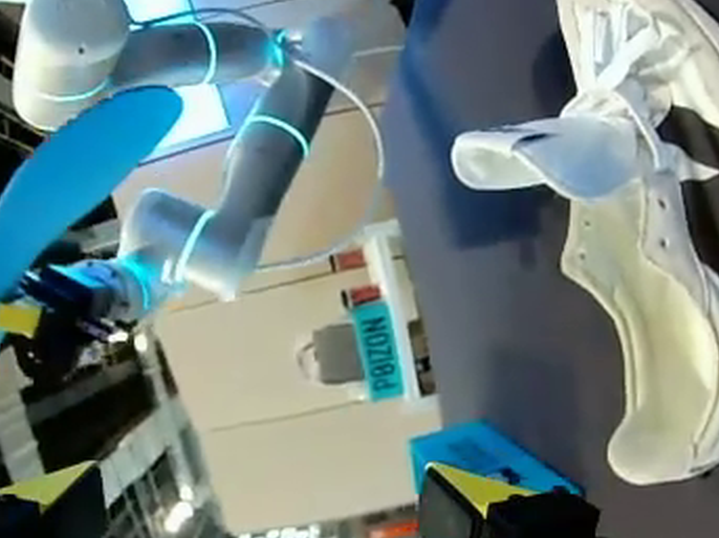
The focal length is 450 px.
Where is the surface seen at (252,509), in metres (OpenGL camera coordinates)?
(-0.631, -1.548, -2.485)

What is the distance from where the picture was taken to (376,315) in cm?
180.5

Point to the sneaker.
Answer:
[669,252]

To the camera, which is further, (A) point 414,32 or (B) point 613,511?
(A) point 414,32

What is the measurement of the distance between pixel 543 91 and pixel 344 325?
5.192 ft

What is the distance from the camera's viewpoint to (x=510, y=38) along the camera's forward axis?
0.377 meters

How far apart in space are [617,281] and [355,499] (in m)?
2.770

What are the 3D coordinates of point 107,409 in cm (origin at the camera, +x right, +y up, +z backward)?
(-364.7, -207.1, -552.6)

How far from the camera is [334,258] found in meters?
2.169

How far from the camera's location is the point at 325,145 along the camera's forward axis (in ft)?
7.271

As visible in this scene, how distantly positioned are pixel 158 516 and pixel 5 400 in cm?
311.9

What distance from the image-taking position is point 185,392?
7.632 ft

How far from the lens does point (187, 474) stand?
6.094 metres

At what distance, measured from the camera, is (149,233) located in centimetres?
50.2

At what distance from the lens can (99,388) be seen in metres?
5.432

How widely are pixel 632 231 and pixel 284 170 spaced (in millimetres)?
421

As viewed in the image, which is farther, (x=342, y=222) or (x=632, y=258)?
(x=342, y=222)

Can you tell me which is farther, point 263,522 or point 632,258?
point 263,522
